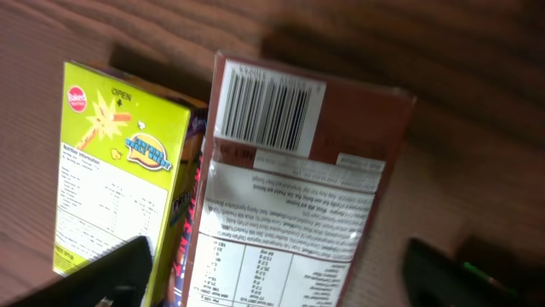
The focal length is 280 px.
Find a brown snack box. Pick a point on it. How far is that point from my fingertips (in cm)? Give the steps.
Where the fingertips would meet: at (272, 252), depth ~ 9.5 cm
Brown snack box: at (305, 130), depth ~ 10.1 cm
Forward = object depth - fingertip depth = 10.1 - 9.5 = 0.6 cm
Right of the fingertips ~ 1.2 cm
Down from the fingertips ~ -4.2 cm
Distance = sqrt(forward**2 + right**2 + down**2) = sqrt(0.6**2 + 1.2**2 + (-4.2)**2) = 4.4 cm
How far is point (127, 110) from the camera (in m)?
0.142
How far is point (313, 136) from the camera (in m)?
0.102
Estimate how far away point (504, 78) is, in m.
0.109
